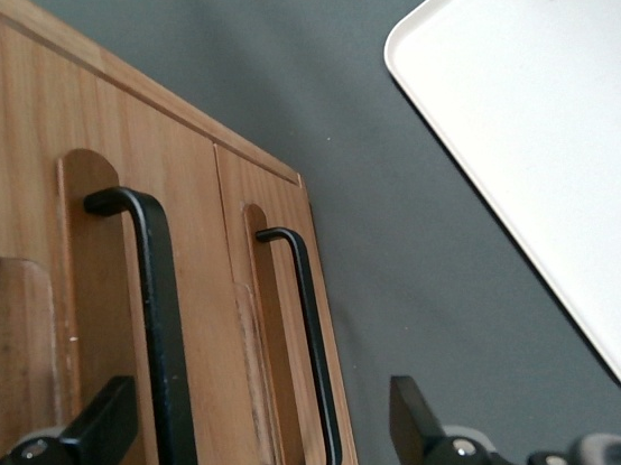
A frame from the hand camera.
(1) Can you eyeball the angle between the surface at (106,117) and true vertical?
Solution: 1 deg.
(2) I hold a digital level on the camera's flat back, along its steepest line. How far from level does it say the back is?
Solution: 22 deg.
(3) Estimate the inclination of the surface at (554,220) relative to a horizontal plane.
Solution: 1 deg.
